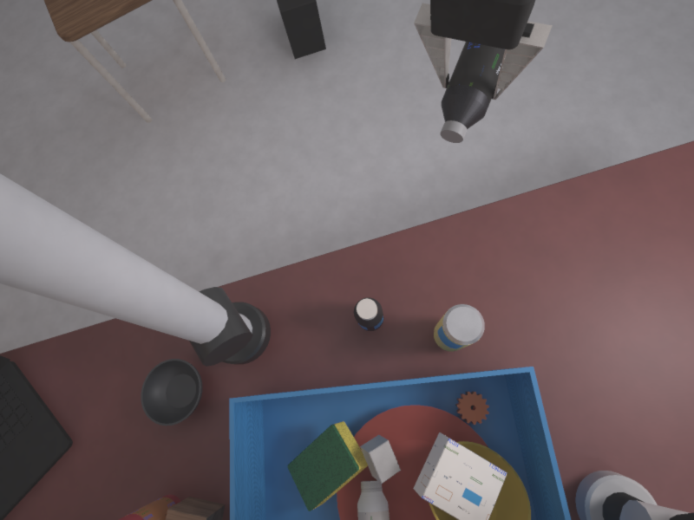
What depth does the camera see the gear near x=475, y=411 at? 56.0cm.
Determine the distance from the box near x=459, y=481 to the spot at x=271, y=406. 30.2cm.
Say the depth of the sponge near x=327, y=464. 52.4cm.
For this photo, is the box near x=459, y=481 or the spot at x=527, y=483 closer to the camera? The box near x=459, y=481.
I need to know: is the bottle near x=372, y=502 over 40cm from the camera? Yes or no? Yes.
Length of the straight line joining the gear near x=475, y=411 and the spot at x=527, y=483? 11.9cm.
